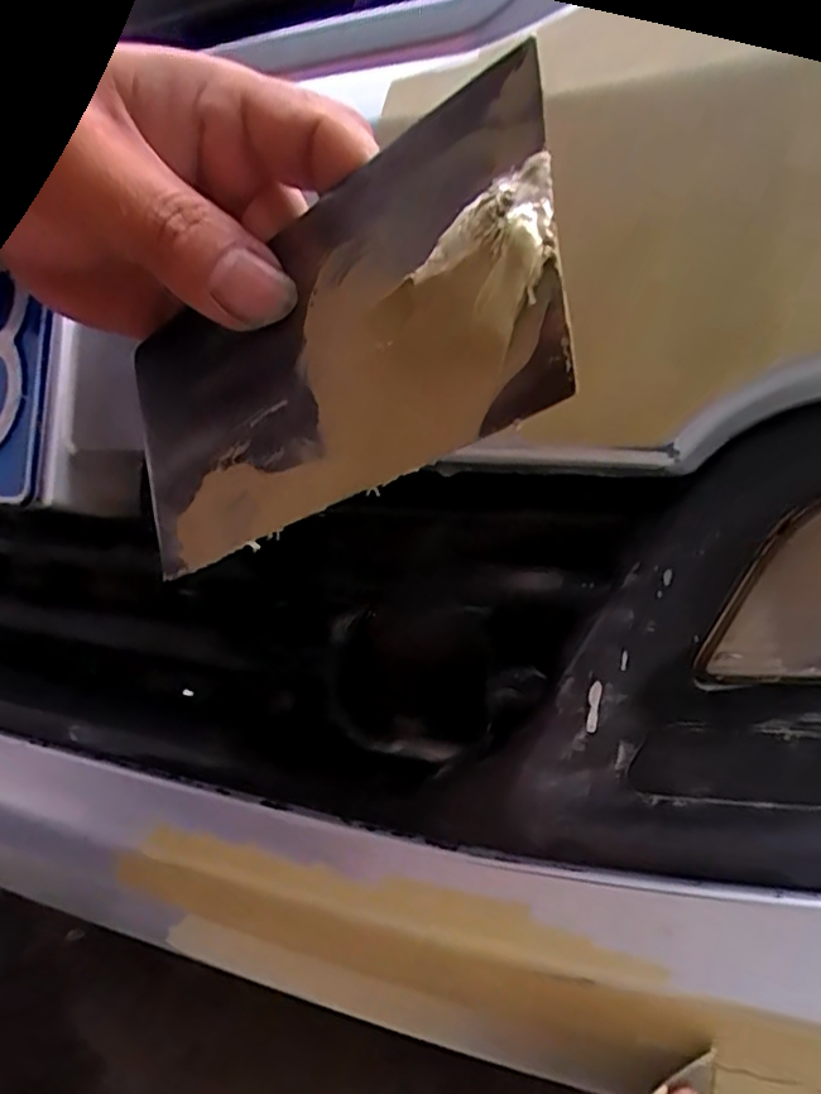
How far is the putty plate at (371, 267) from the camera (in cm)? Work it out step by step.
Endpoints: (533, 38), (165, 578)
Actual size: about 15.7 cm
Size in pixels = sqrt((533 - 165)^2 + (578 - 38)^2) = 653 px
Focal length: about 730 px
Depth = focal length * actual size / size in pixels = 730 * 15.7 / 653 = 17.6 cm
